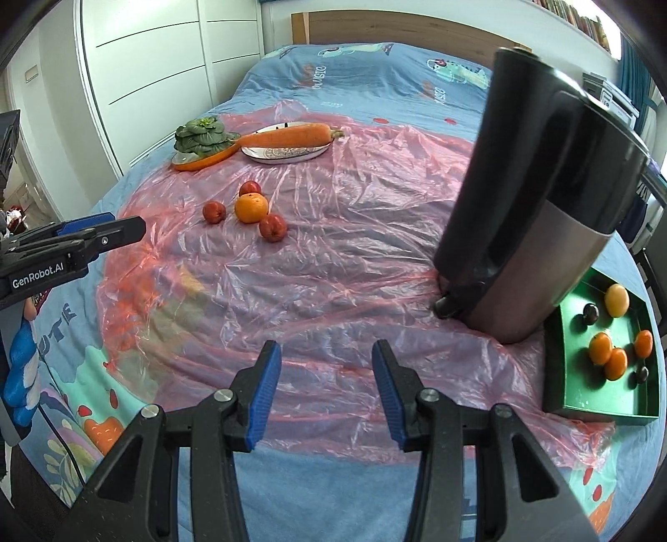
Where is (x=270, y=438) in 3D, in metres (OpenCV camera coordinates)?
(-0.043, 0.123, 0.169)

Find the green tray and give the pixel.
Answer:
[560, 375]

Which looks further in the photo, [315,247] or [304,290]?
[315,247]

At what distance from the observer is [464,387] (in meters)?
0.181

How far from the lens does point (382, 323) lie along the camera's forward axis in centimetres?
22.3

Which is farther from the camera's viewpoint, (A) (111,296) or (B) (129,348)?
(A) (111,296)

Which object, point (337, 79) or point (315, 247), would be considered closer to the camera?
point (315, 247)

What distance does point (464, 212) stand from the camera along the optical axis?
118 millimetres

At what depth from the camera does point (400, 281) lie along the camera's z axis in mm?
255

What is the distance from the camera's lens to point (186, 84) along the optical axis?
2.847ft

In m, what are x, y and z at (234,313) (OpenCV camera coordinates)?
(-0.090, 0.033, 0.242)

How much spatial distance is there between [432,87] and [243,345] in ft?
3.843

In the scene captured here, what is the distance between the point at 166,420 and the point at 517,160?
172 mm

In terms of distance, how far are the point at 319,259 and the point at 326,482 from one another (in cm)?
21.7

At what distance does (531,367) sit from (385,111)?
28.71 inches

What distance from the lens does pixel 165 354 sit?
0.704ft

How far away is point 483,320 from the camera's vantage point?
0.681 feet

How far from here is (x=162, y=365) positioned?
20.7 centimetres
